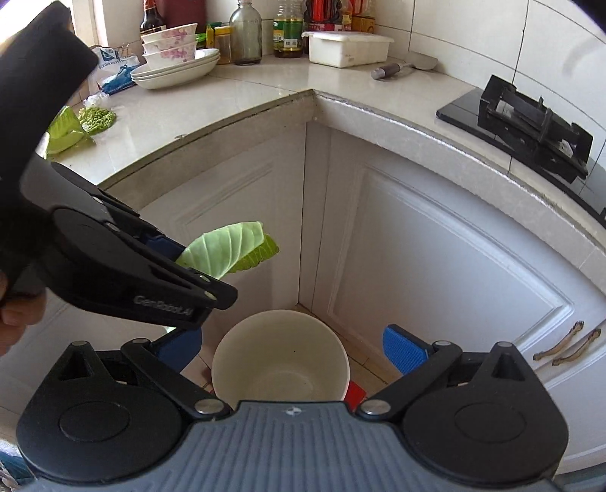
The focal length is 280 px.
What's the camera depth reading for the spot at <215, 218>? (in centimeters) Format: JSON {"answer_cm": 45.2}
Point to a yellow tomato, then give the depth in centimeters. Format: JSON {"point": null, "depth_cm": null}
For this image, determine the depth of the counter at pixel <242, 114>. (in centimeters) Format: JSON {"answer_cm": 31.0}
